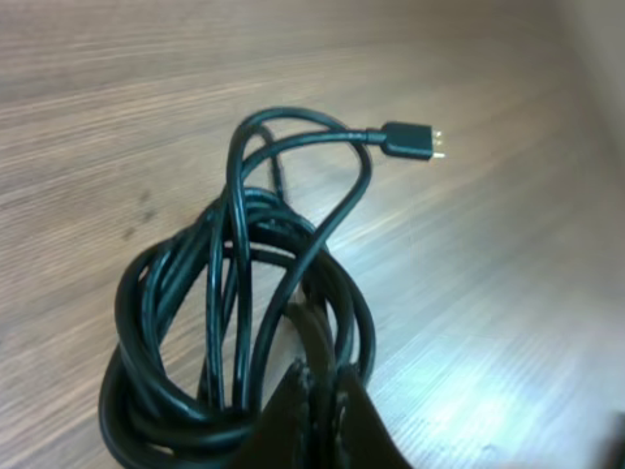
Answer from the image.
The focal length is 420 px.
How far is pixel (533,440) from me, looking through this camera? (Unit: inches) 15.0
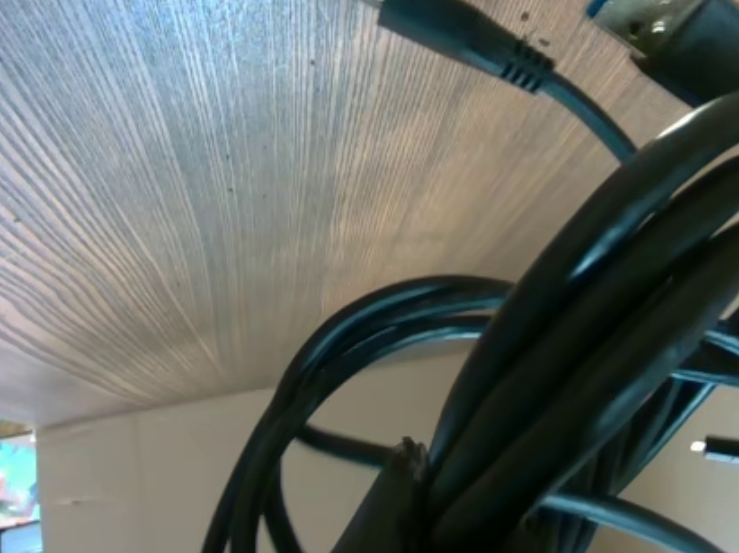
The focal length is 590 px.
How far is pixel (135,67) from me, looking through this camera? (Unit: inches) 9.1
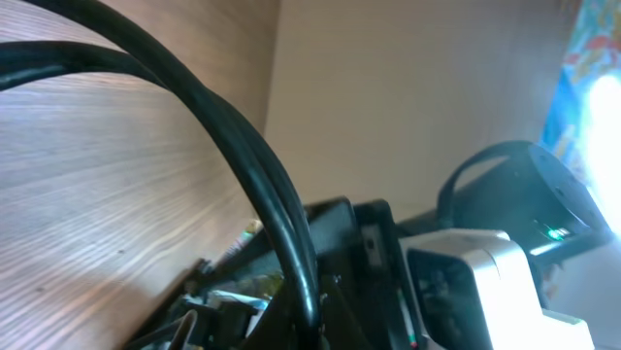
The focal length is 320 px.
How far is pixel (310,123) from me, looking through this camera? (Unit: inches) 37.1
